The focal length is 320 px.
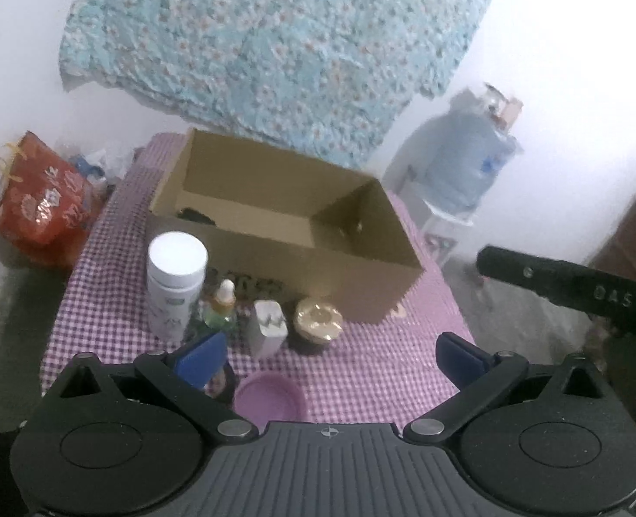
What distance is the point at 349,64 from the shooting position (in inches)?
36.85

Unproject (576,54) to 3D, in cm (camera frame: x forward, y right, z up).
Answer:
(92.0, 119.0, 95.5)

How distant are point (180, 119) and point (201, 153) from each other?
69.5 cm

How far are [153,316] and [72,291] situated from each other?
0.372 ft

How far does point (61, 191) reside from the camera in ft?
2.03

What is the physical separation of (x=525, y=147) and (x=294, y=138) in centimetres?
108.4

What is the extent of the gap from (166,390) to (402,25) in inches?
45.78

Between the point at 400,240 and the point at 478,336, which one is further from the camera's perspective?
the point at 478,336

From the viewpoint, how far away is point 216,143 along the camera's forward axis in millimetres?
431

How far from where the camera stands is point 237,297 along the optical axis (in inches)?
13.87

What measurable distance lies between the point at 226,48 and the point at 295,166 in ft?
2.19

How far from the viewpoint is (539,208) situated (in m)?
1.57

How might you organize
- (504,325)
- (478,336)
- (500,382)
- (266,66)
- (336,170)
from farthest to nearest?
(504,325)
(478,336)
(266,66)
(336,170)
(500,382)

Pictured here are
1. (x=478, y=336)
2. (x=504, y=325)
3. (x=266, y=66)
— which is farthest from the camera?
(x=504, y=325)

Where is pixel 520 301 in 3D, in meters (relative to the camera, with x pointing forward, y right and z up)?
(1.700, 1.231, -0.264)

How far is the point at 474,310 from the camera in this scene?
1.41 metres

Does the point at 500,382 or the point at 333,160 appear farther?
the point at 333,160

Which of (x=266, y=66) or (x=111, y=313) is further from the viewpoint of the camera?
(x=266, y=66)

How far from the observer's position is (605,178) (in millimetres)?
1502

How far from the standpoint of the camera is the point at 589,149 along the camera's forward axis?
132.0 centimetres

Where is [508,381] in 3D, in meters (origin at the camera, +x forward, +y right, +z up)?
(0.073, 0.052, -0.034)

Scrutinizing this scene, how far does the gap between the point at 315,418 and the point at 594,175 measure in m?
2.20

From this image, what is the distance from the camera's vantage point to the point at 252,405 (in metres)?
0.28
